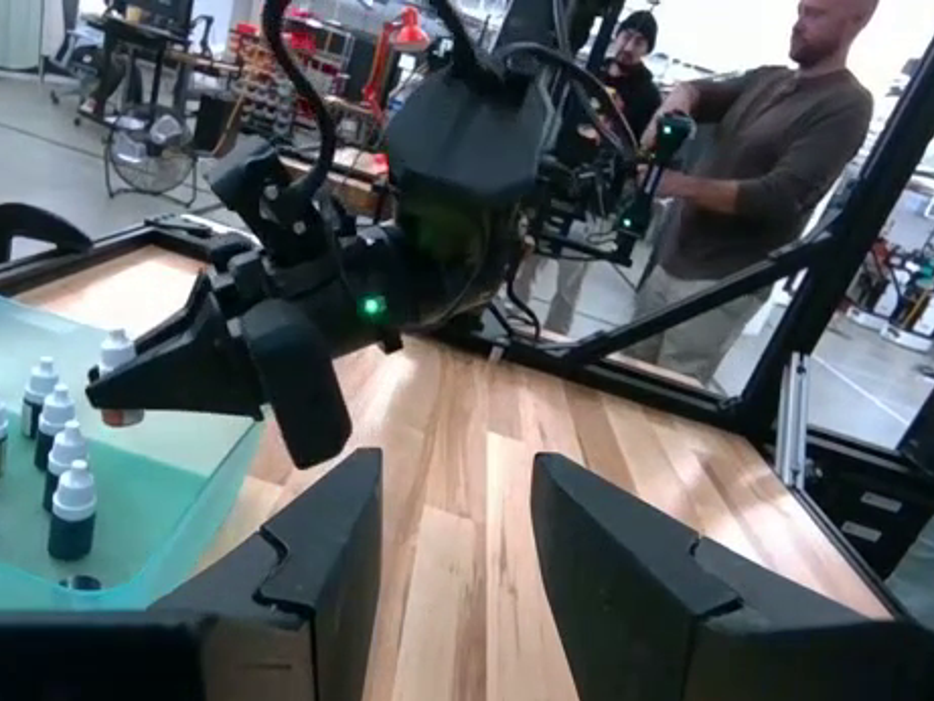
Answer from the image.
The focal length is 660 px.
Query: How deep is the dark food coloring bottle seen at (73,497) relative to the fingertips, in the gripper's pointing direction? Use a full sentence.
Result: The gripper's remaining advance to be level with the dark food coloring bottle seen at (73,497) is 16.4 cm.
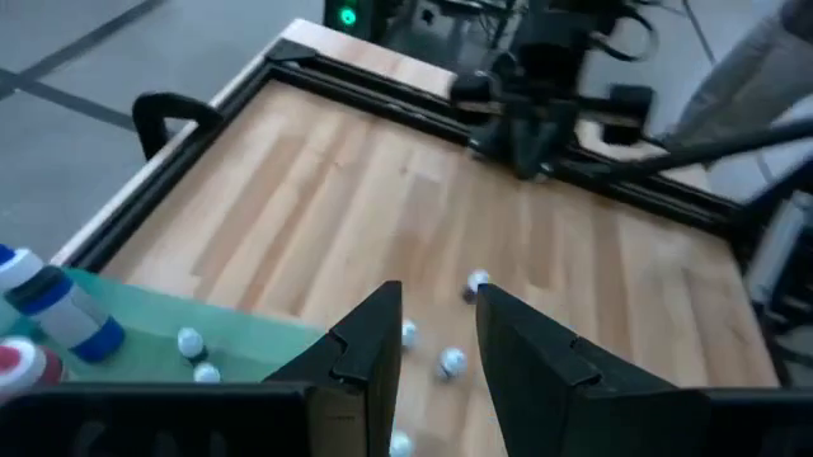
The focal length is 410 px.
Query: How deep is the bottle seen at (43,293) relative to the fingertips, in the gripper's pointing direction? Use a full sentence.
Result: The gripper's remaining advance to be level with the bottle seen at (43,293) is 15.3 cm.
